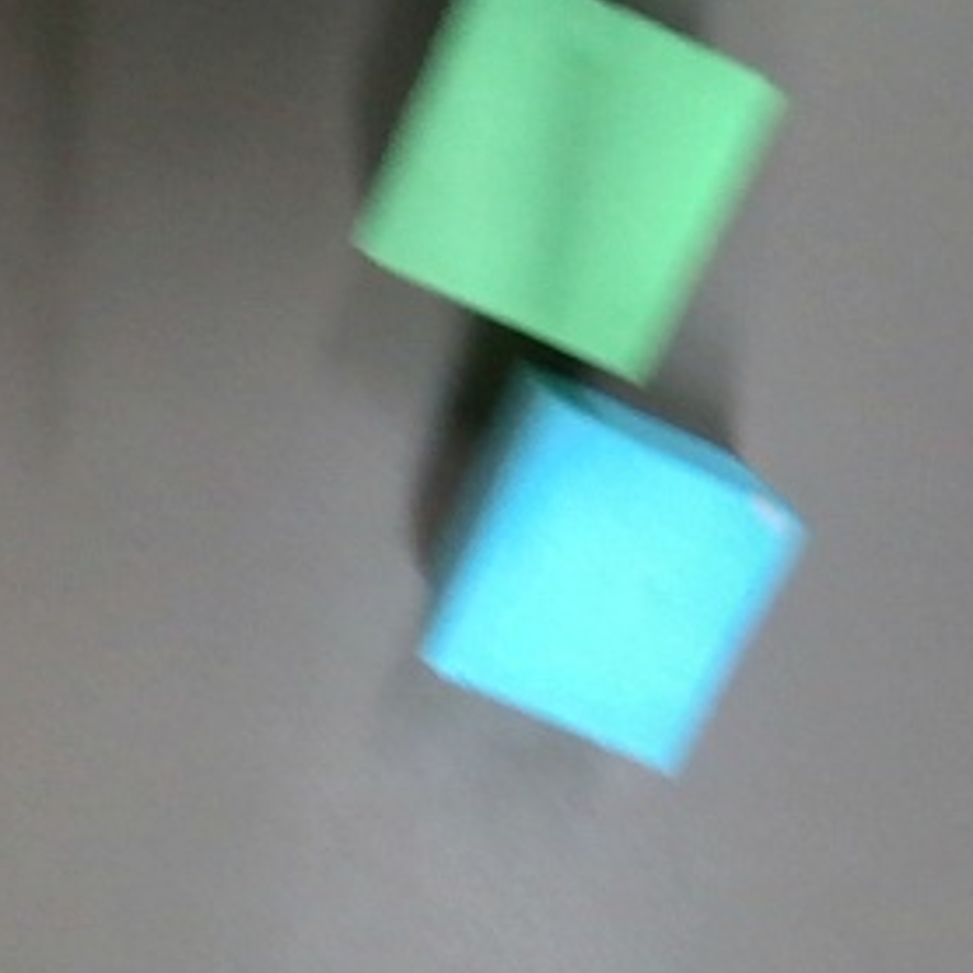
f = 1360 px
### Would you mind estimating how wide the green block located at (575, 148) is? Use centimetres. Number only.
6

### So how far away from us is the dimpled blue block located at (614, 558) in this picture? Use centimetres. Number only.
28

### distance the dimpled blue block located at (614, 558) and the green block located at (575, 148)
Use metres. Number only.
0.08

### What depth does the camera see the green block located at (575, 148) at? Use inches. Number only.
10

